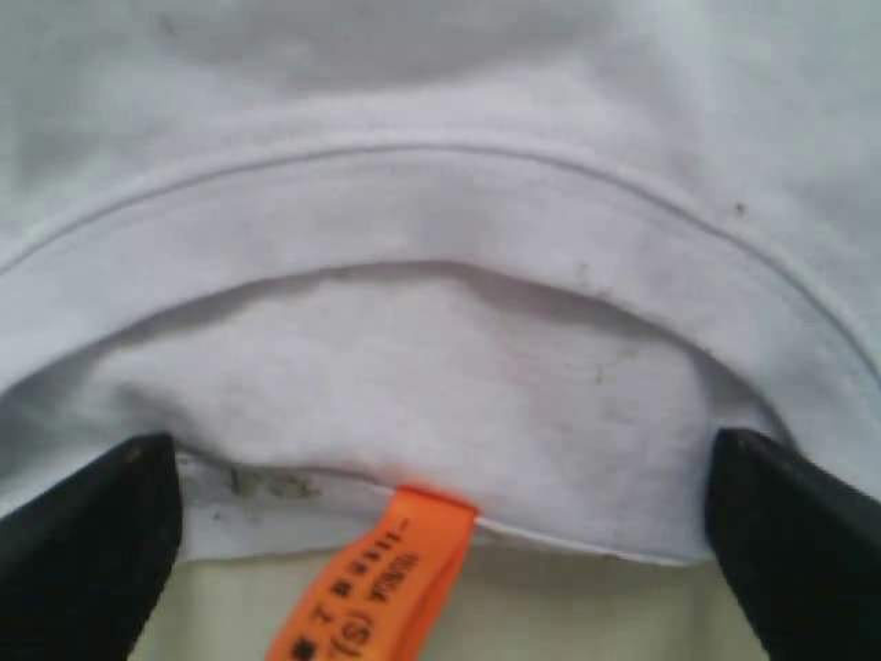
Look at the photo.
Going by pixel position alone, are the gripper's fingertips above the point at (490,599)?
yes
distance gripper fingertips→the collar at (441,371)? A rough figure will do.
2 centimetres
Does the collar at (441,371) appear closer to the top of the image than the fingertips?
yes
